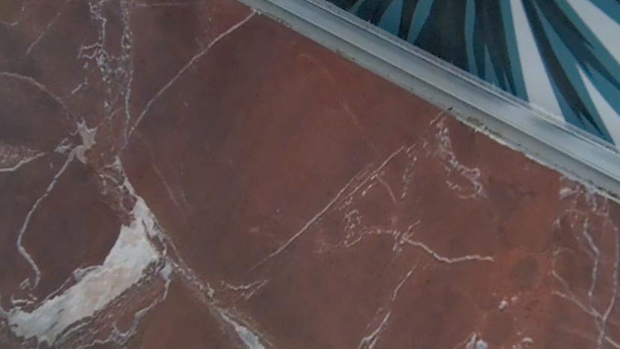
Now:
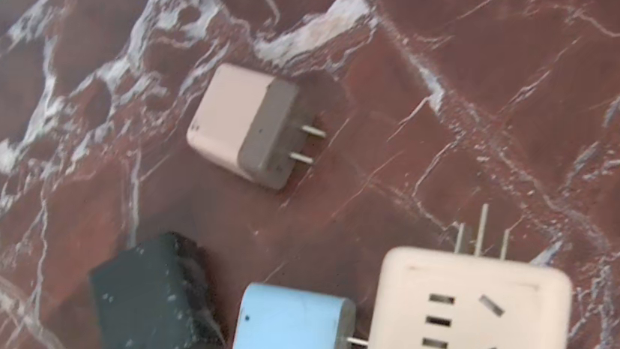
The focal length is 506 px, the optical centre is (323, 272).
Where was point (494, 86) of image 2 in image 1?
[329, 341]
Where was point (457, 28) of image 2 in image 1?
[271, 269]
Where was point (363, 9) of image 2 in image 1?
[152, 254]
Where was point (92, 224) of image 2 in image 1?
out of view
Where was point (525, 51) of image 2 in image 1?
[356, 291]
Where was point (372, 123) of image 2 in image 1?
out of view
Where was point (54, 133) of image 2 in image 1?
out of view
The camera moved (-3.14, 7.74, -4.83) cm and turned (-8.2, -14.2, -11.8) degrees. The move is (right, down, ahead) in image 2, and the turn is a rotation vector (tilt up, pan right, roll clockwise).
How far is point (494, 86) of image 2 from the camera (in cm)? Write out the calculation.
Match in image 1: (329, 341)
Lens distortion: small, but non-square pixels can throw off triangulation
Depth ≈ 22.2 cm
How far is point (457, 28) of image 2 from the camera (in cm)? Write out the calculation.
Match in image 1: (271, 269)
Lens distortion: small, but non-square pixels can throw off triangulation
Depth ≈ 23.2 cm
